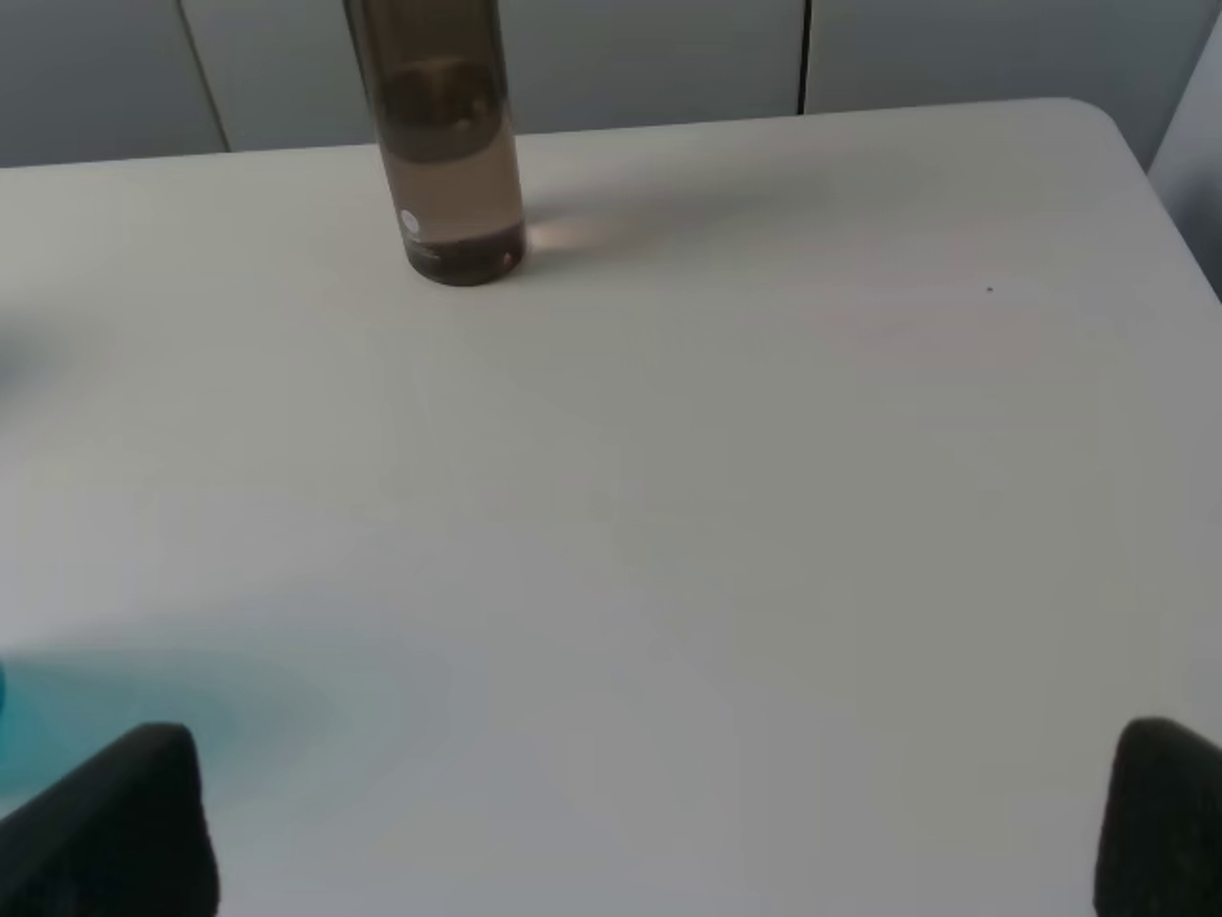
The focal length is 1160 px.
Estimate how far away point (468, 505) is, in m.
0.401
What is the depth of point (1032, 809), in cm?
31.2
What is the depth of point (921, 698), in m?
0.338
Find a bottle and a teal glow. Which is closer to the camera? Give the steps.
Bottle: pixel (449, 144), depth: about 44.7 cm
Teal glow: pixel (115, 690), depth: about 35.6 cm
Comparison: 35.6 < 44.7
Closer to the camera: teal glow
